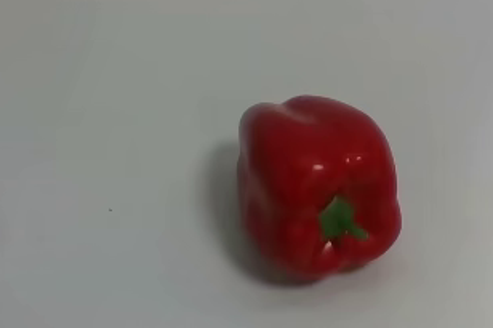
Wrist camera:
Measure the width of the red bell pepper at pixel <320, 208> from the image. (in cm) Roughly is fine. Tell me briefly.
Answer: About 8 centimeters, judging by the image.
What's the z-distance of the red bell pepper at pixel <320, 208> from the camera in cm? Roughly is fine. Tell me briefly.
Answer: The camera is 44 centimeters from the red bell pepper at pixel <320, 208>.
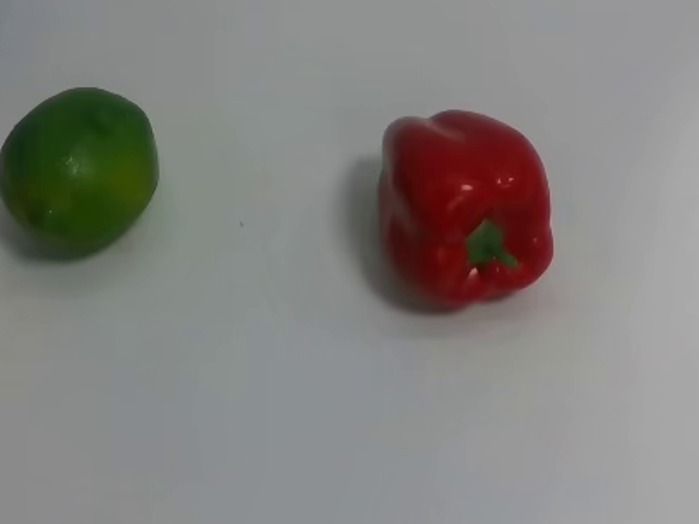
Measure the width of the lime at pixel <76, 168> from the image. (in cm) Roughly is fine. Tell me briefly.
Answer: About 7 centimeters, judging by the image.
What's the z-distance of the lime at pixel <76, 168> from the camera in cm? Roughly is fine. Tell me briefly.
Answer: The camera is 44 centimeters from the lime at pixel <76, 168>.
